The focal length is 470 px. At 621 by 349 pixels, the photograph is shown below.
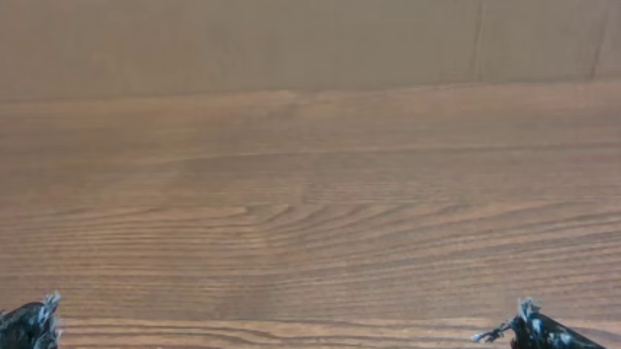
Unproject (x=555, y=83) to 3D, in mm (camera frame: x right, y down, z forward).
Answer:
(301, -113, 588)

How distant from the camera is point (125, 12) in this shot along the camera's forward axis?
578mm

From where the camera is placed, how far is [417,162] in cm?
45.3

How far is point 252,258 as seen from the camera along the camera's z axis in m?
0.352

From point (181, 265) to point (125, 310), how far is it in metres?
0.051

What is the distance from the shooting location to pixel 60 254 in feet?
1.200

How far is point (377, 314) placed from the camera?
303mm

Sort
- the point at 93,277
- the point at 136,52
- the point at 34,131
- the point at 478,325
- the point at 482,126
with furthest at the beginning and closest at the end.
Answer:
the point at 136,52
the point at 34,131
the point at 482,126
the point at 93,277
the point at 478,325

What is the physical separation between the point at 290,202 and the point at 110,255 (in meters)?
0.152

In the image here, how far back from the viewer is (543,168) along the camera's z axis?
1.419 ft

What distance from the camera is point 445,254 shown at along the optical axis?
34.6 centimetres

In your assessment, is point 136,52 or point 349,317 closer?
point 349,317

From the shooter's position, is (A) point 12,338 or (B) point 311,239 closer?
(A) point 12,338

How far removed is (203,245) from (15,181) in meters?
0.240

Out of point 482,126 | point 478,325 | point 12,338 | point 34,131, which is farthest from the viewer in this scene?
point 34,131

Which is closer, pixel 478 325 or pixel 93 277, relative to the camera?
pixel 478 325

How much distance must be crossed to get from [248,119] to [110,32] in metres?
0.224

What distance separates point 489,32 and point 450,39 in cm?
4.6

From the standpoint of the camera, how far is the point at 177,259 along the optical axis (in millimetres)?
354

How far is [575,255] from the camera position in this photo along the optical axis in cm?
33.9

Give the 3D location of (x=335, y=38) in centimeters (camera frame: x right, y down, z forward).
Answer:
(3.0, -17.0, 58.5)

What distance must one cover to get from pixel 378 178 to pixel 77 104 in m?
0.432

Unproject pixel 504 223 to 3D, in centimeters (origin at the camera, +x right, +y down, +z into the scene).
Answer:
(15.0, 3.8, 37.1)
